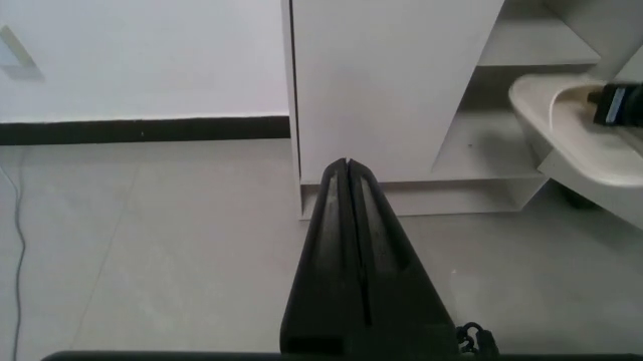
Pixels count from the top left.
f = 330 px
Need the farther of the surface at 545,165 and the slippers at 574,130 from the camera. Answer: The surface at 545,165.
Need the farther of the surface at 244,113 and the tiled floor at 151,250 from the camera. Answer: The surface at 244,113.
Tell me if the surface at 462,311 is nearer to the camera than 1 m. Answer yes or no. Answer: Yes.
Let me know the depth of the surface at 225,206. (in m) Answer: Approx. 0.638 m.
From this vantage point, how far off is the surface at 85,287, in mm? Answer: Approx. 549 mm.
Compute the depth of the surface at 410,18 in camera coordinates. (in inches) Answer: Approx. 13.0 in.
